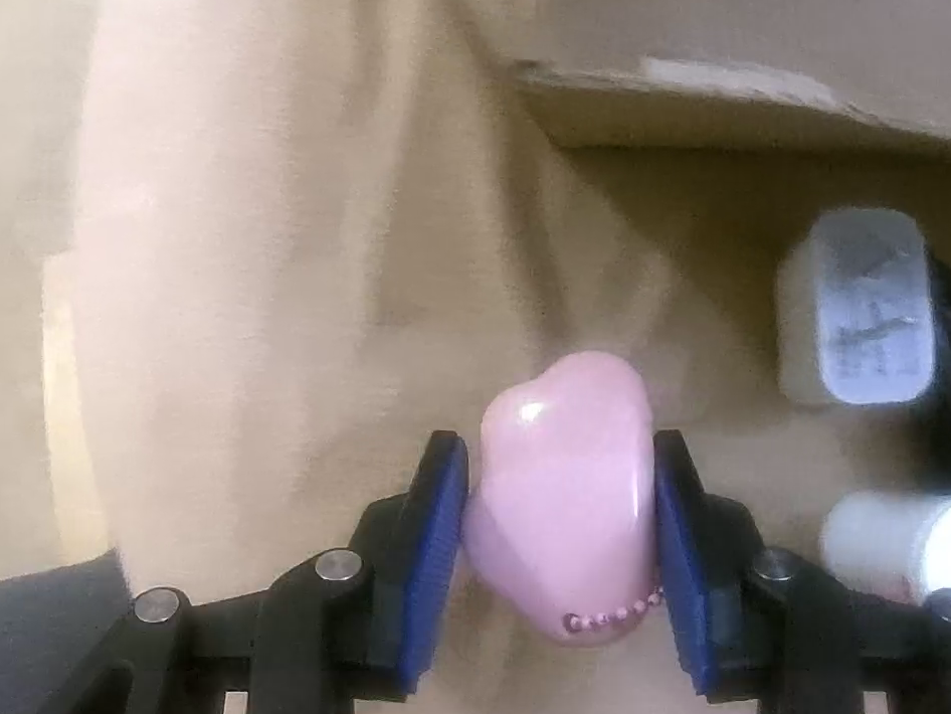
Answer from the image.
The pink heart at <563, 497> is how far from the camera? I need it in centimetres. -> Roughly 9.5 cm.
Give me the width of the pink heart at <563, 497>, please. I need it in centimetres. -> Roughly 3.1 cm.
